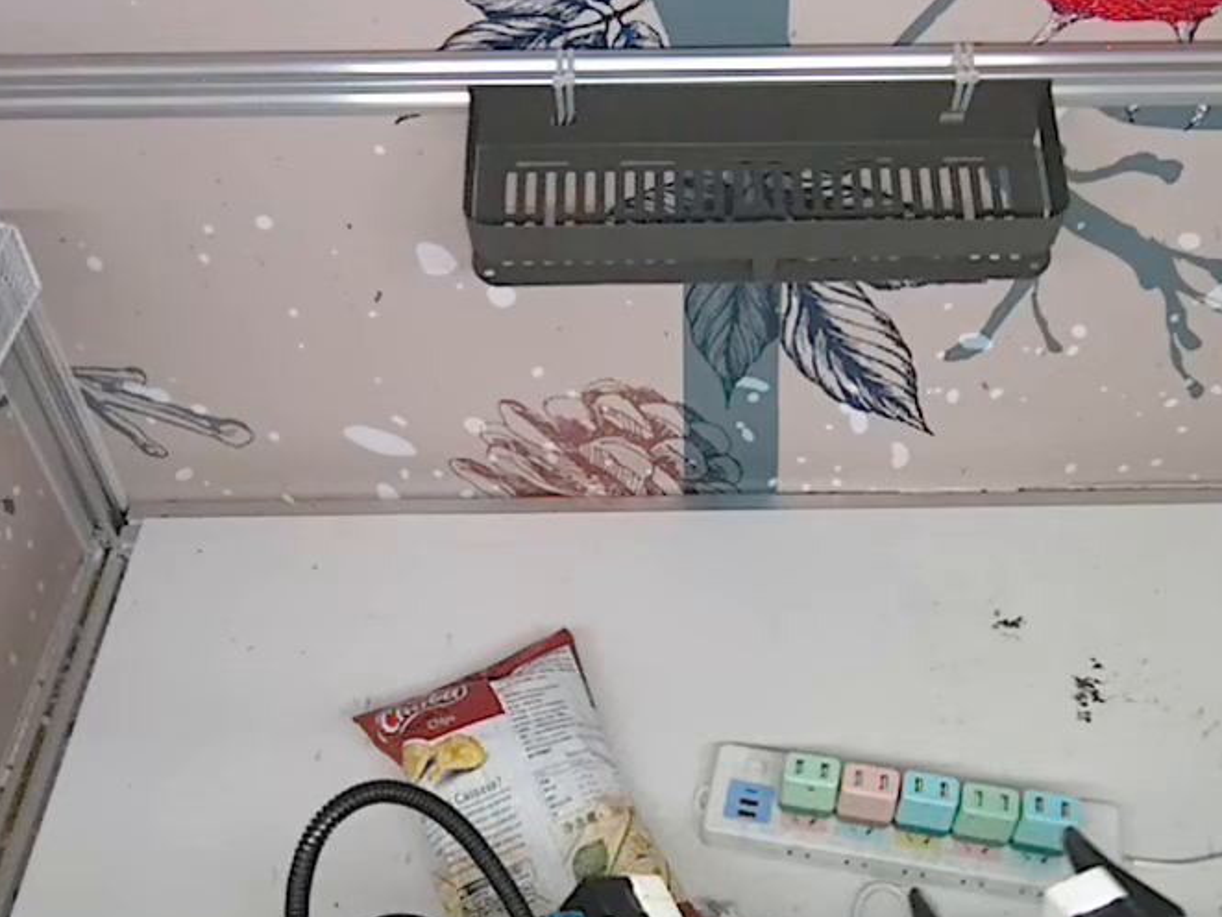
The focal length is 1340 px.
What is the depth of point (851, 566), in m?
1.21
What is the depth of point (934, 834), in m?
0.97
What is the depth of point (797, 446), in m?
1.24
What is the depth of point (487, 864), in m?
0.60
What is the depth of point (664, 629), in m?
1.13
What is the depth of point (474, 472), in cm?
126.0
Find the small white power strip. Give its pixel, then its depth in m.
(855, 622), 1.133 m
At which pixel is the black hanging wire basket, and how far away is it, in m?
(570, 183), 0.956 m
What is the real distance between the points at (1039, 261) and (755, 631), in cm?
37.8
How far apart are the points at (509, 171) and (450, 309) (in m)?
0.19
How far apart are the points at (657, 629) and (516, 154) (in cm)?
39.3
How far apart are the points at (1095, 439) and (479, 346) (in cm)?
55.9
